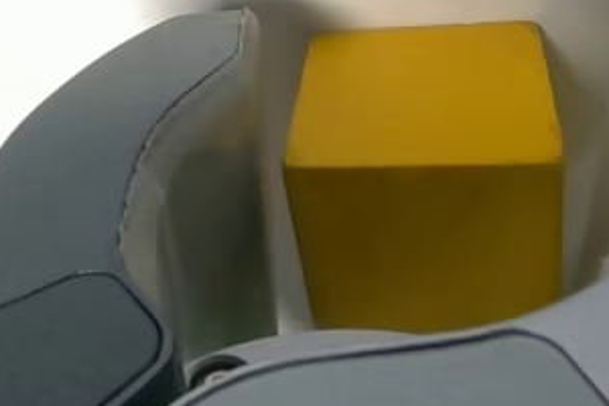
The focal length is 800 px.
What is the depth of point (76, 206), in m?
0.082
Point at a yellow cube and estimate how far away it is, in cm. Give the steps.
Position in the image: (423, 151)
Endpoints: (286, 188), (560, 171)
Apparent size = √((560 - 286)² + (188 - 171)²) = 275 px
Real size ≈ 3.8 cm
Distance from the camera = focal length × real size / apparent size = 800 × 3.8 / 275 = 11.1 cm
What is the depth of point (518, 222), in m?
0.113
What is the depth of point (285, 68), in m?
0.156
